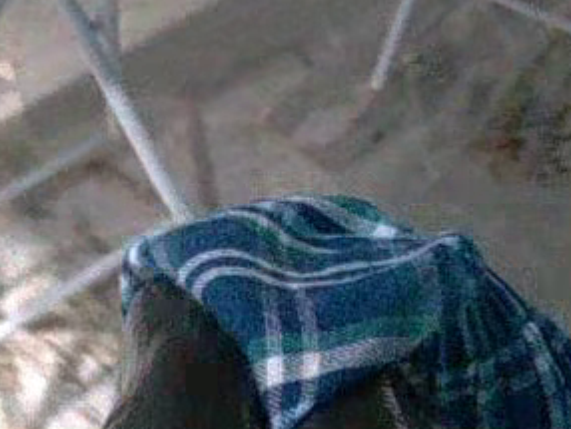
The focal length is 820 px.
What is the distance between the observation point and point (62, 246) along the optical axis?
112.4 centimetres

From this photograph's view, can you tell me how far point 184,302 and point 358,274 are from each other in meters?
0.02

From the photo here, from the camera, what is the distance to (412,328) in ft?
0.26

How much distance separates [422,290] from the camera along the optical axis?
0.276ft

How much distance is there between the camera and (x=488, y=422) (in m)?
0.09

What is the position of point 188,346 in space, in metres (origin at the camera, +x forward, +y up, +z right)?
(0.071, -0.012, -0.009)

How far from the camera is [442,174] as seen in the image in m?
1.13

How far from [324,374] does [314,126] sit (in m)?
1.18

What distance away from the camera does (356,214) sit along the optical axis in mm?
99

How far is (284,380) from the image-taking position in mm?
69

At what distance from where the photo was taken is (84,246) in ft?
3.67

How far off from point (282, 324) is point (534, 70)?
1.27 metres

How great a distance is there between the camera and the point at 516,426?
9.5cm

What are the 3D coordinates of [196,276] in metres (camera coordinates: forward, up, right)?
(0.082, -0.006, -0.009)

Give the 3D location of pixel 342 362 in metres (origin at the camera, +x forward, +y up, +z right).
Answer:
(0.070, -0.013, 0.005)
